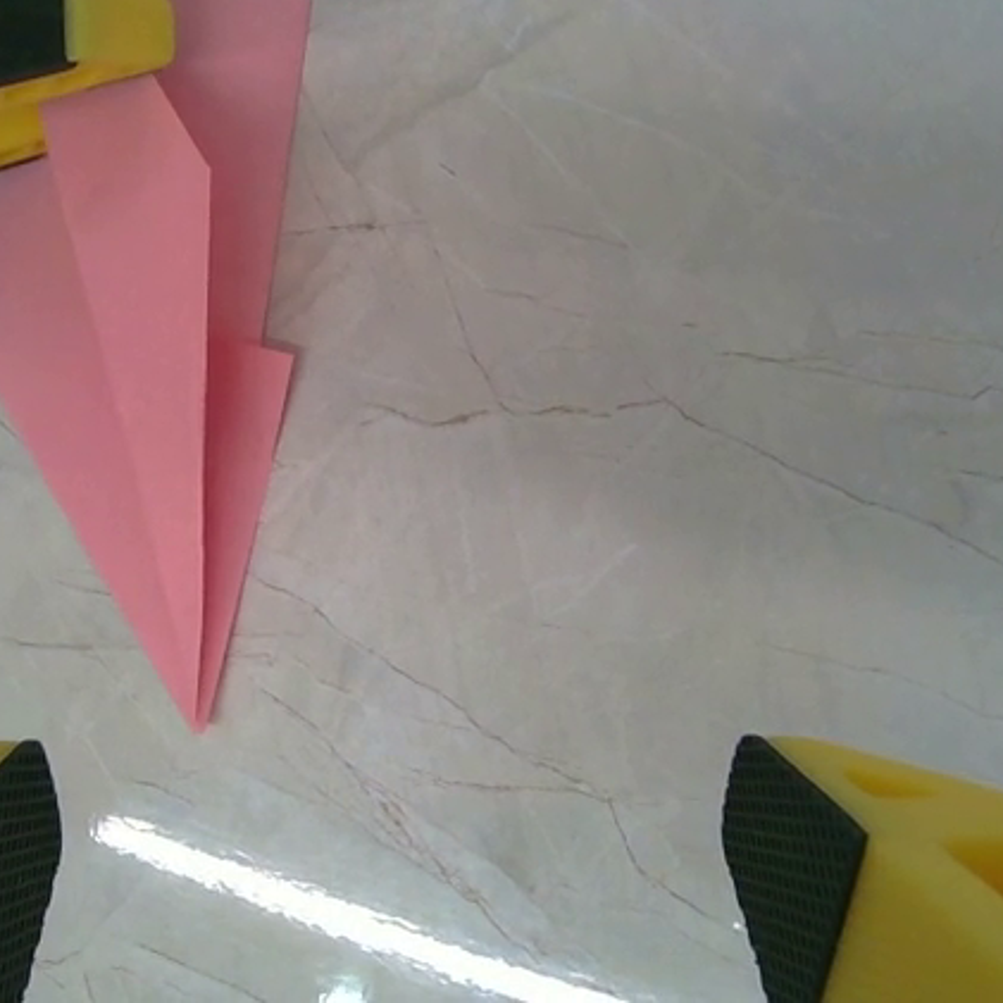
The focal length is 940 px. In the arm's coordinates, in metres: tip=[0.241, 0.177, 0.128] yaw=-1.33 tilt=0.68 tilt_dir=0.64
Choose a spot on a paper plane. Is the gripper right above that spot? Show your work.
Paper plane: at (136, 339)
Going straight down, the gripper lands at: (552, 675)
Gap right in the picture ≈ -0.095 m
Gap up in the picture ≈ 0.080 m
Picture right, in the arm's axes = (cos(yaw), sin(yaw)) = (cos(-1.33), sin(-1.33)) = (0.238, -0.971)
Picture up, in the arm's axes = (-sin(yaw), cos(yaw)) = (0.971, 0.238)
Move = gap right · picture right + gap up · picture up = -0.095 · (0.238, -0.971) + 0.080 · (0.971, 0.238) = (0.055, 0.111) m
New position = tip + move = (0.241, 0.177) + (0.055, 0.111) = (0.296, 0.288) m
Length of the move = √(0.055² + 0.111²) = 0.124 m
Lined up (within 0.02 m)? 0.124 ≥ 0.02, so no
